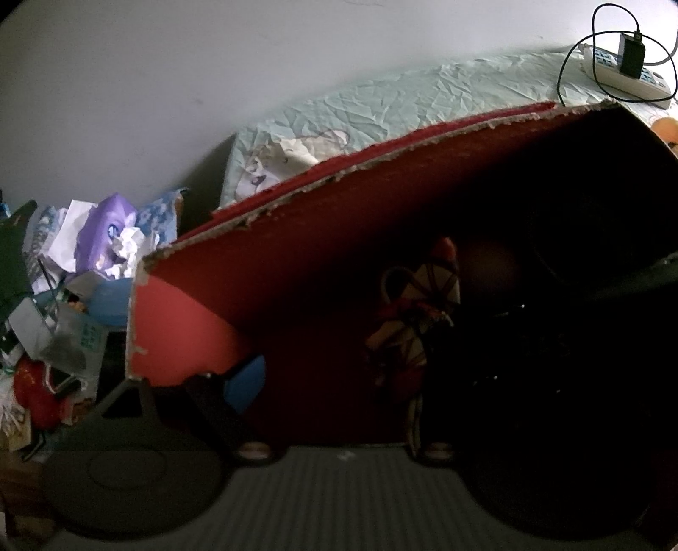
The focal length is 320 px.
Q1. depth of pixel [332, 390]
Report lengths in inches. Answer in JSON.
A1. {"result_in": 8.5}

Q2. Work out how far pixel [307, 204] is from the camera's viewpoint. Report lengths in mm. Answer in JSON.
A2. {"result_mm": 143}

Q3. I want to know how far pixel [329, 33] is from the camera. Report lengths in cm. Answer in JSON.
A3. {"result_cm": 35.7}

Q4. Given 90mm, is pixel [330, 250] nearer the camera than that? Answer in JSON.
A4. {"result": false}

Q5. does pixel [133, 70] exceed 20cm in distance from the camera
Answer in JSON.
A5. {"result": true}

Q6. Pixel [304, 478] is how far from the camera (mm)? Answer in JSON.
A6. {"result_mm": 52}

